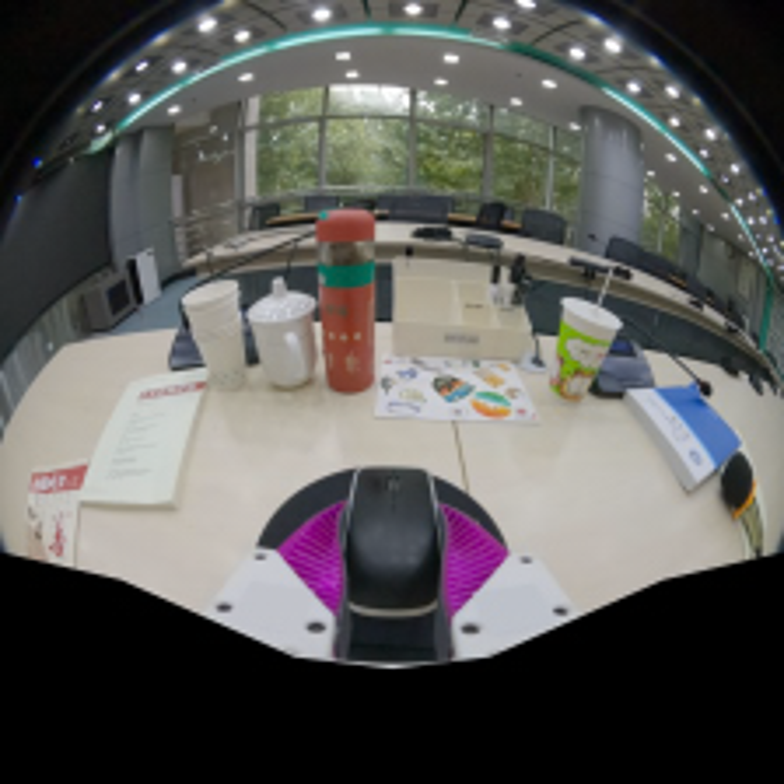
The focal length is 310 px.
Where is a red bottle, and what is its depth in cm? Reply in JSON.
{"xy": [348, 239], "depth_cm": 28.5}
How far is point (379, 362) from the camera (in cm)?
46.0
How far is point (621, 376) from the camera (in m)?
0.409
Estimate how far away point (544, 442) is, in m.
0.332
